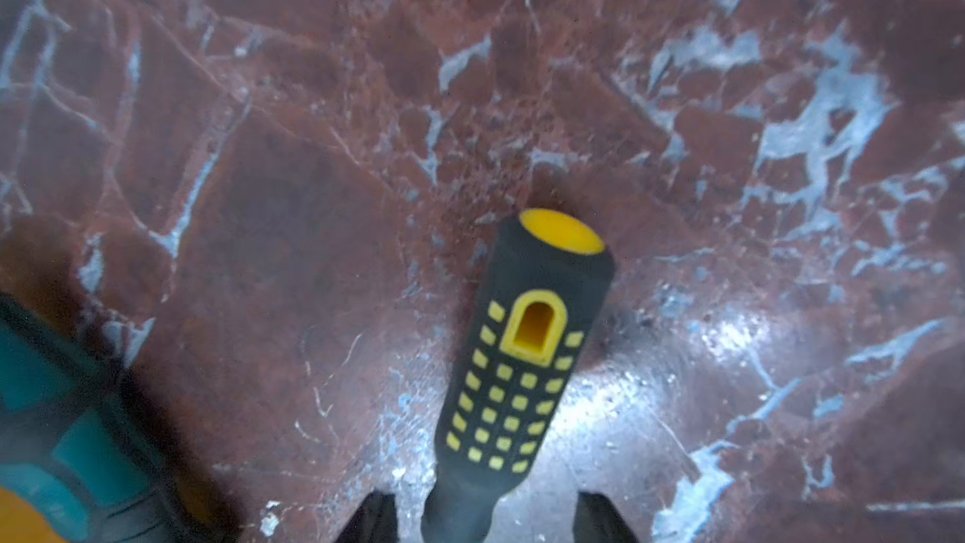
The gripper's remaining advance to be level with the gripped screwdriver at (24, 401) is 0.9 in.
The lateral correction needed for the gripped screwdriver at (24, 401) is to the left.
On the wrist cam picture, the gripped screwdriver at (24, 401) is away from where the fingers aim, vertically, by 0.3 in up.
